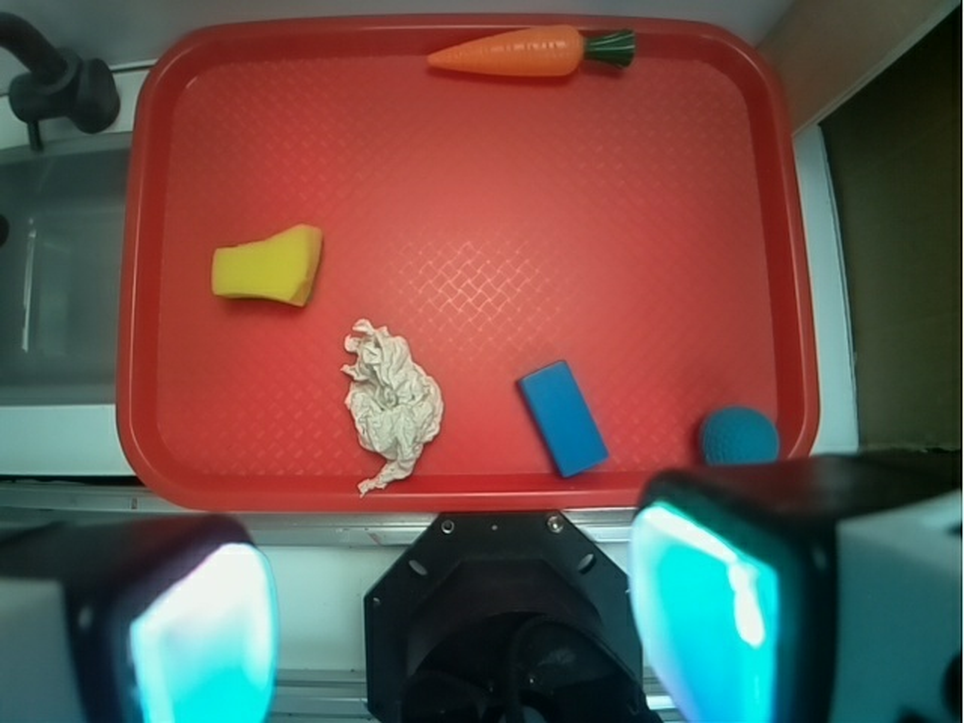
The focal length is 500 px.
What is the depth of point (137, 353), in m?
0.281
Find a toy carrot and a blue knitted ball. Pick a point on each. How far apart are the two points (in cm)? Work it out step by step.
Toy carrot: pixel (521, 54), depth ~ 28.4 cm
Blue knitted ball: pixel (735, 437), depth ~ 26.7 cm
Offset in the image plane ~ 25.0 cm
Depth offset = 28.4 - 26.7 = 1.7 cm
Distance = sqrt(offset in the image plane**2 + depth offset**2) = sqrt(25.0**2 + 1.7**2) = 25.1 cm
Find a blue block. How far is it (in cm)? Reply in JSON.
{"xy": [561, 417], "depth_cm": 27.6}
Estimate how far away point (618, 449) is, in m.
0.282
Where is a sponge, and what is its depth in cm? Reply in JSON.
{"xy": [267, 268], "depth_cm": 26.7}
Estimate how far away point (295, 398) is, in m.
0.287
